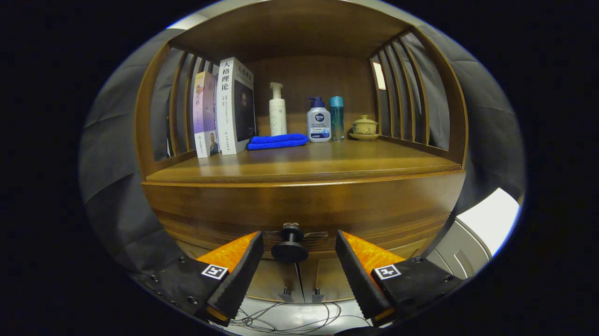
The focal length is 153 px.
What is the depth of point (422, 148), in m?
0.247
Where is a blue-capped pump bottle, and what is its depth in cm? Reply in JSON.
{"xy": [318, 122], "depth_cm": 36.4}
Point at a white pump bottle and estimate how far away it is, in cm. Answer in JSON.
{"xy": [278, 111], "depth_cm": 36.3}
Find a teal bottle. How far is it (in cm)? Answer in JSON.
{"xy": [336, 116], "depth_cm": 37.0}
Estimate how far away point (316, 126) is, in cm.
36.9
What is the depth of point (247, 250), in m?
0.102
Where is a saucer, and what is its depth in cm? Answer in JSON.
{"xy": [364, 138], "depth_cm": 38.9}
